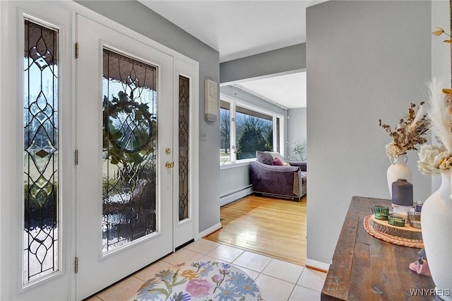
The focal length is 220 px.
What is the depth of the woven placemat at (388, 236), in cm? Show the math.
Opposite edges: (363, 219), (422, 248)
True size: about 25.4 cm
Size in pixels = sqrt((422 - 363)^2 + (248 - 219)^2) = 66 px
Distance = focal length * true size / size in pixels = 220 * 25.4 / 66 = 84.7 cm
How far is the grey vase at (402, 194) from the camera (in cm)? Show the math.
Opposite edges: (402, 179), (402, 206)
True size: about 13.1 cm
Size in pixels = 206 - 179 = 27 px
Distance = focal length * true size / size in pixels = 220 * 13.1 / 27 = 106.7 cm
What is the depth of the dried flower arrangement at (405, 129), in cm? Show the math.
Opposite edges: (380, 126), (426, 114)
True size: about 24.6 cm
Size in pixels = sqrt((426 - 380)^2 + (126 - 114)^2) = 48 px
Distance = focal length * true size / size in pixels = 220 * 24.6 / 48 = 112.8 cm
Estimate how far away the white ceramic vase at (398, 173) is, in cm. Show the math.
Opposite edges: (391, 159), (391, 197)
True size: about 20.5 cm
Size in pixels = 197 - 159 = 38 px
Distance = focal length * true size / size in pixels = 220 * 20.5 / 38 = 118.7 cm
